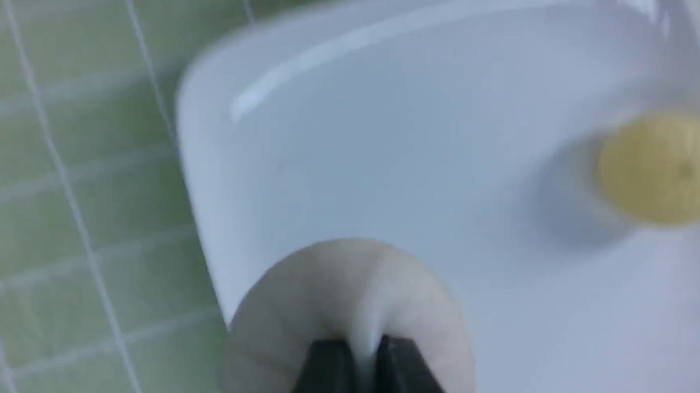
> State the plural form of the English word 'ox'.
Oxen
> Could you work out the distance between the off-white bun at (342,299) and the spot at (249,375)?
2.4 centimeters.
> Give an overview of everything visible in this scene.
A blurry close-up looks down on a white dish with rounded corners, set on a green surface with pale grid lines. A pale, round, bun-like object is at the bottom by the dark gripper tips. A small object with a rounded yellow top stands toward the right side of the dish.
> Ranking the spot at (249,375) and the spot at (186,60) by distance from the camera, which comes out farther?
The spot at (186,60).
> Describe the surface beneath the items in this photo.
A white dish with rounded corners rests on a green surface patterned with pale grid lines.
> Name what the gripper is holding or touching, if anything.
A pale, round, bun-like object
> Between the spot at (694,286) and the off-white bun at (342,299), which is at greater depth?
The spot at (694,286).
